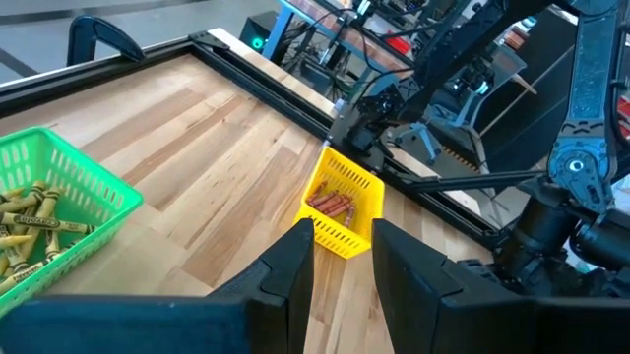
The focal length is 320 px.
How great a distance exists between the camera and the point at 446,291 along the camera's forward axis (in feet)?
0.197

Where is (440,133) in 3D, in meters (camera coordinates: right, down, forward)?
(1.386, -0.520, 3.568)

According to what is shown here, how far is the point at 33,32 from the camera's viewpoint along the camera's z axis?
5.533 ft

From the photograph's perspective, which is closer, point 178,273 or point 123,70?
point 178,273

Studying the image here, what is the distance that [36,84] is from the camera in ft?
1.159

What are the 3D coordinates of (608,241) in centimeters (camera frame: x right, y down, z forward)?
(32.2, 6.8, 34.8)

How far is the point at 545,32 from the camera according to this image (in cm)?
345.4

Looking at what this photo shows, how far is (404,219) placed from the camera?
1.906 ft

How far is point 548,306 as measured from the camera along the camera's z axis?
0.119 feet

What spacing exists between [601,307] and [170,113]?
0.498 m

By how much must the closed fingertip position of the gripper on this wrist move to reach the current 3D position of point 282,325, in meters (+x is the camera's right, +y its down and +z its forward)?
(-0.016, 0.004, -0.059)

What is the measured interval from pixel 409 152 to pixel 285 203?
9.182ft

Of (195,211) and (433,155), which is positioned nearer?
(195,211)

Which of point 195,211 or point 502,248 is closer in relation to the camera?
point 195,211

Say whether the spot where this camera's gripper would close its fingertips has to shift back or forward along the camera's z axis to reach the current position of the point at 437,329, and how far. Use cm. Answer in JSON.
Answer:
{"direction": "back", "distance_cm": 4.9}

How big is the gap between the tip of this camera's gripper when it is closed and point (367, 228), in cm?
34.7

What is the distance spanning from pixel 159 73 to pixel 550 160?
1.876ft

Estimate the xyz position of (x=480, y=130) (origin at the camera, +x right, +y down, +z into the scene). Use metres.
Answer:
(2.101, -0.632, 4.066)

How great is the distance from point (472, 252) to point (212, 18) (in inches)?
126.95

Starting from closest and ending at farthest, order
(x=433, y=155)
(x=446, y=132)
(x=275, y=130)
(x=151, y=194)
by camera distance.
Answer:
(x=151, y=194) < (x=275, y=130) < (x=433, y=155) < (x=446, y=132)

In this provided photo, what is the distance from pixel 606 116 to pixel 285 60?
8.036 feet

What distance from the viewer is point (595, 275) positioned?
0.375 m

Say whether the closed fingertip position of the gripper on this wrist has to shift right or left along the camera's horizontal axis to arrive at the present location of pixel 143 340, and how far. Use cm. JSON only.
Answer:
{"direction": "left", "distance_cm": 2.9}

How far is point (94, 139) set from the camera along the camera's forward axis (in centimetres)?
36.1

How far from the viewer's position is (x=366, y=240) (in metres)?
0.427

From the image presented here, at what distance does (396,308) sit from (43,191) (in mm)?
332

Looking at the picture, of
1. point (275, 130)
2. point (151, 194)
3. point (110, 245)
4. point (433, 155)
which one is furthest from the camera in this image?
point (433, 155)
